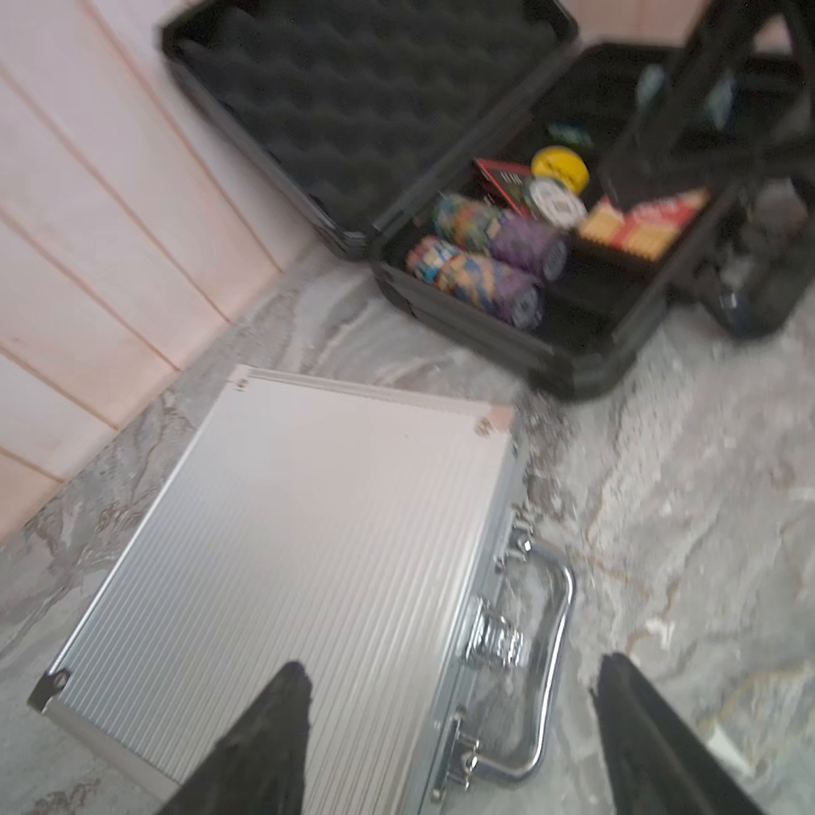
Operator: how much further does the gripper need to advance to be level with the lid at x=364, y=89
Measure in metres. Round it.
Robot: Around 0.41 metres forward.
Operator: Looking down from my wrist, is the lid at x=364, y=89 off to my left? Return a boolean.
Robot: true
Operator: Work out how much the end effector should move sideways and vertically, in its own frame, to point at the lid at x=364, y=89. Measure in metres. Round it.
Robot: The gripper should go 0.08 metres left and 0.15 metres up.
